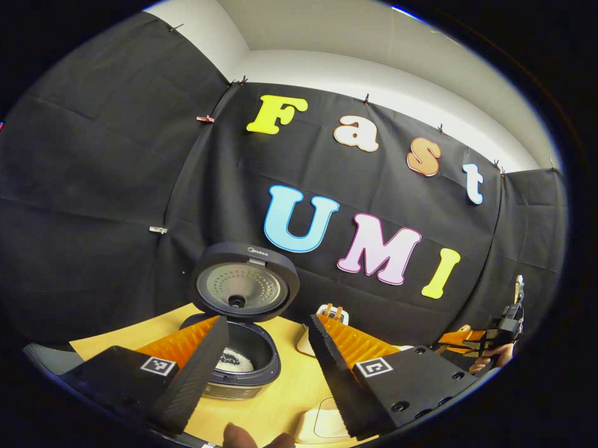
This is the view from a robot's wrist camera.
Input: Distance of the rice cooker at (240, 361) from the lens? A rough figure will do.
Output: 0.38 metres
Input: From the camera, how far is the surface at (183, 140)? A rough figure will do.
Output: 0.89 metres
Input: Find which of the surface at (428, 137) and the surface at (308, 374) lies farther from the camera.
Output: The surface at (428, 137)
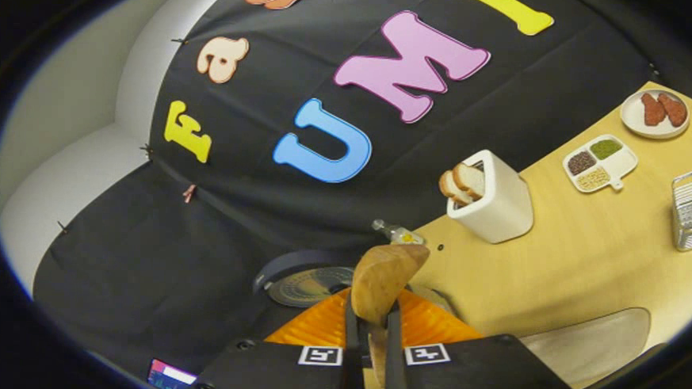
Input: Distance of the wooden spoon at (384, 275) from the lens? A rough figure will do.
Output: 0.11 metres
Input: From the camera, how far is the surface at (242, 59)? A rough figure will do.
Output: 0.71 metres
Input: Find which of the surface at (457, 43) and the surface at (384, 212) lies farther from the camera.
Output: The surface at (384, 212)
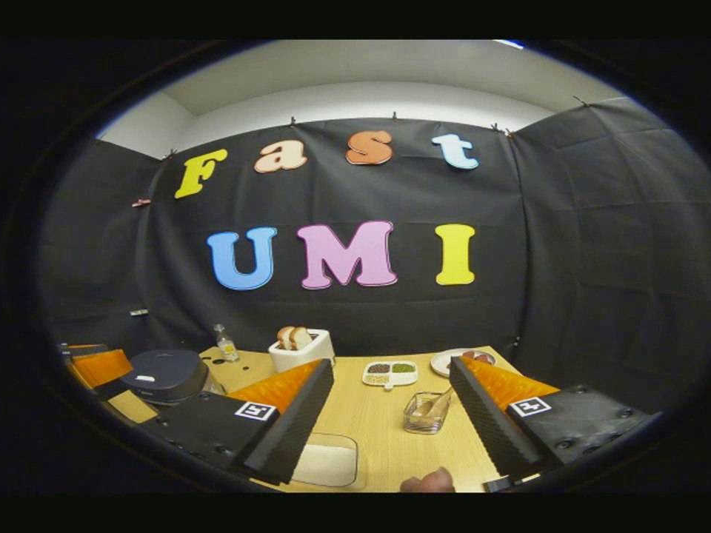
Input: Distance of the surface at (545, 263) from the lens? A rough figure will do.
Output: 0.78 metres
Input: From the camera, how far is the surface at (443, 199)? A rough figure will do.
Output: 0.87 metres
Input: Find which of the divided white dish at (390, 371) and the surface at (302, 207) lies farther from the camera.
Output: The surface at (302, 207)
